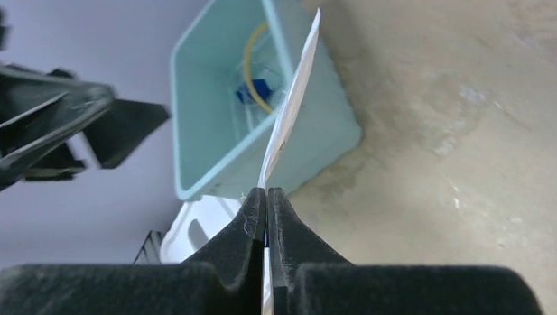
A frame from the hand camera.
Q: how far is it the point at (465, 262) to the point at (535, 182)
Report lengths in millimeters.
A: About 89 mm.
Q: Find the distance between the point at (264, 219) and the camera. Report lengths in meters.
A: Around 0.110 m.
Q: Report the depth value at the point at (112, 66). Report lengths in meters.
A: I'd say 0.627 m.
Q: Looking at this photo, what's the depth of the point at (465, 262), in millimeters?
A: The point at (465, 262) sits about 348 mm away.
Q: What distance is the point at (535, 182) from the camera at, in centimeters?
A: Somewhere near 32.5 cm.
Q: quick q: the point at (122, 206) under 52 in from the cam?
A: yes
